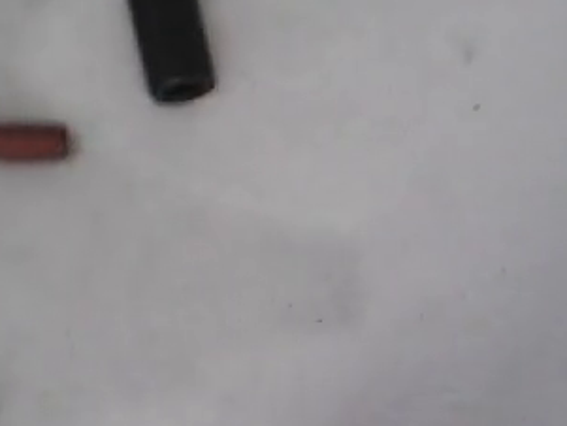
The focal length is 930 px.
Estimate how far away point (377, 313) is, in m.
0.259
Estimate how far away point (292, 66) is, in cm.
27.0
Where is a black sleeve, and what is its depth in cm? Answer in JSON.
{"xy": [170, 25], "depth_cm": 24.9}
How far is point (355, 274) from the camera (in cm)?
26.0
